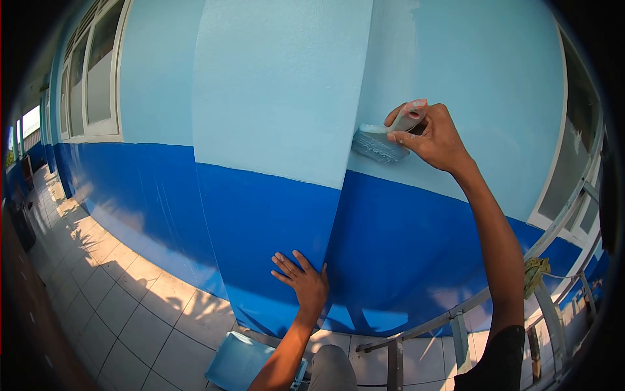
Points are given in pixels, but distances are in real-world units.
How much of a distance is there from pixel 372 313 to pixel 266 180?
0.759 metres

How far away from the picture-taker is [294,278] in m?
0.485

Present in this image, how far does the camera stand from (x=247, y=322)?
783 millimetres

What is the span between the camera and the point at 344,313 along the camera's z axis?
30.11 inches

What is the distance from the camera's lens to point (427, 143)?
21.9cm

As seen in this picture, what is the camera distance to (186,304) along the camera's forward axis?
2.744 ft

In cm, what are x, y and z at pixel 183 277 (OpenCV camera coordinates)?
(-73.4, 42.5, 93.4)

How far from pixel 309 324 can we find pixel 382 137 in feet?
1.392

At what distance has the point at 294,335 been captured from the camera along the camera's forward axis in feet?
1.266

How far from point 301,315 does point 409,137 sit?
43.9cm

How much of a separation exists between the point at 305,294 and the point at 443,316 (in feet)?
1.566

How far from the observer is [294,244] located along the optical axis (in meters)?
0.442

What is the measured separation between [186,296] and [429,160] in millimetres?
1212

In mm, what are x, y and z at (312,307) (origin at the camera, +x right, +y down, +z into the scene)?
(7, 255, 445)

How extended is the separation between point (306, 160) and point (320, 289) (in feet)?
1.033

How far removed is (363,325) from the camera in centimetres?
80.7

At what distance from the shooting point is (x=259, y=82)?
0.283 metres

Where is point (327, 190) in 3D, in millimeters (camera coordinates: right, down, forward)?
(31, -23, 363)
